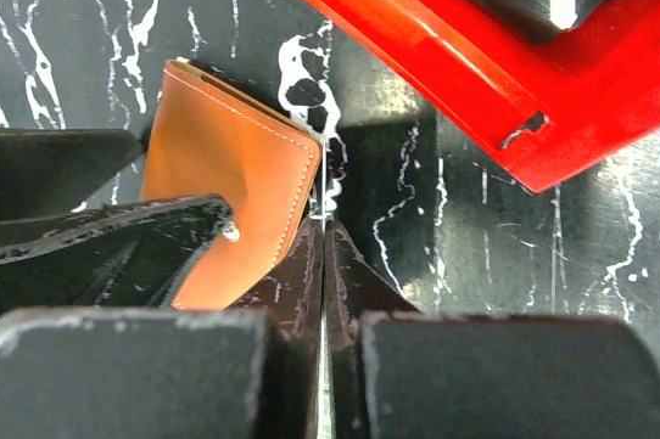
For the fingers to line up with the brown wallet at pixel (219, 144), the hand should shift 4.2 cm left.
